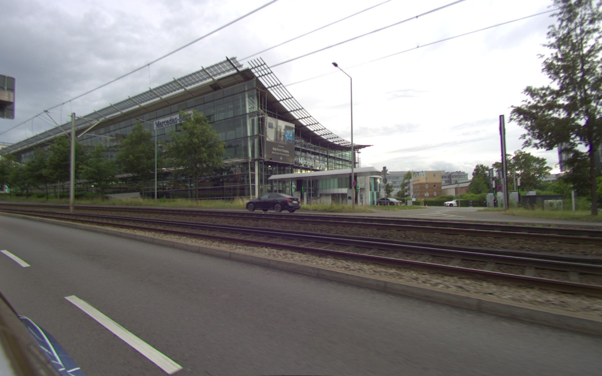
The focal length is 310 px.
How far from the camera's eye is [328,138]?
66855 mm

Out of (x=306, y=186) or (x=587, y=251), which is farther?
(x=306, y=186)

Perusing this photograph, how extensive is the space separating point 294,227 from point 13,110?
20.3 m

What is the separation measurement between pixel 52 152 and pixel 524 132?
69486 millimetres

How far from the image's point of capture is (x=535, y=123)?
2036cm

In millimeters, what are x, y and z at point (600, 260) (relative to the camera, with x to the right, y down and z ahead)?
(5833, 1376, 5998)

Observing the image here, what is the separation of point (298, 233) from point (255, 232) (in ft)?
6.14

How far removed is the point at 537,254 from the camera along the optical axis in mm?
6588

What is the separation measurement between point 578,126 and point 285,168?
4540 cm

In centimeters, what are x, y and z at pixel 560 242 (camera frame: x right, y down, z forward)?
(590, 121, 697)

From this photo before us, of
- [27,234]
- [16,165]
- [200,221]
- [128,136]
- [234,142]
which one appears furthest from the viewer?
[16,165]

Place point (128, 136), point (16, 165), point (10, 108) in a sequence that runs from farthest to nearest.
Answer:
point (16, 165) → point (128, 136) → point (10, 108)

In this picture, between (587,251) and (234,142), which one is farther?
(234,142)

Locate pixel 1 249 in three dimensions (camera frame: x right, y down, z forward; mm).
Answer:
(-7799, 1612, 8282)

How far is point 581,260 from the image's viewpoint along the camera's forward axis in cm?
620

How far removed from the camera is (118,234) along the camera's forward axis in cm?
1045

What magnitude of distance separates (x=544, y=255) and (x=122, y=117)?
8004 centimetres

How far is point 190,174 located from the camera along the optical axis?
135 ft

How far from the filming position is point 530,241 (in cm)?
738

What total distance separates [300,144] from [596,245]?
56014mm

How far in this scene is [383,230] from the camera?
31.6 ft

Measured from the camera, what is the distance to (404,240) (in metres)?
8.48

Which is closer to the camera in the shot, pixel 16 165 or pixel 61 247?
pixel 61 247
